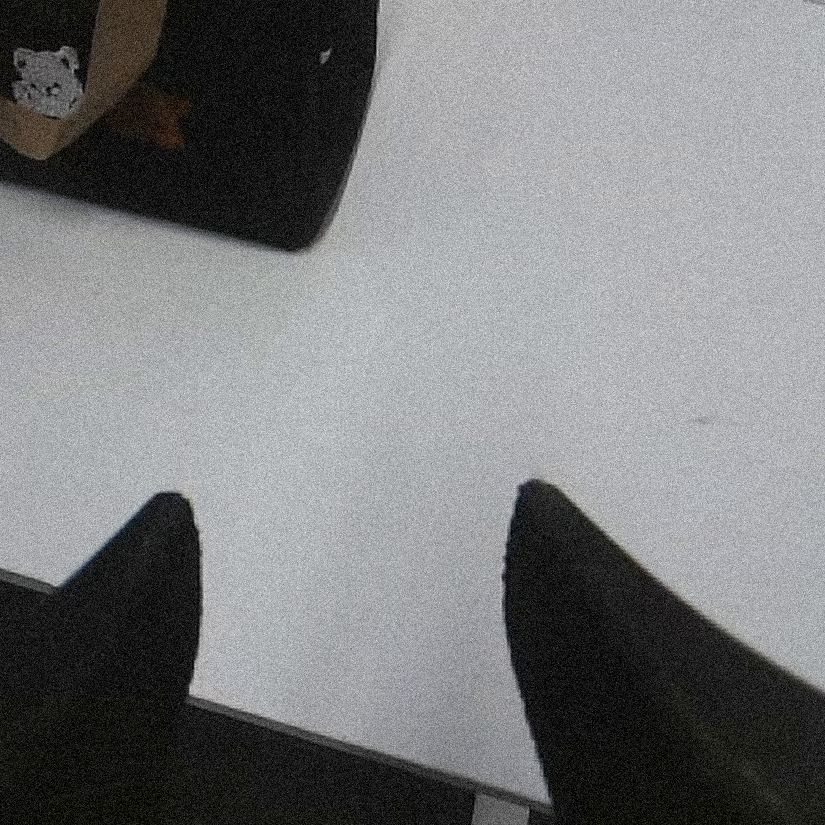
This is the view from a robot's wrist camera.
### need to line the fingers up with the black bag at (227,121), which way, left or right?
Left.

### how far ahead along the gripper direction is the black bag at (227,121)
0.287 meters from the fingertips.

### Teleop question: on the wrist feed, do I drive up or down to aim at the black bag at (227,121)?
Up, as the camera sees it.

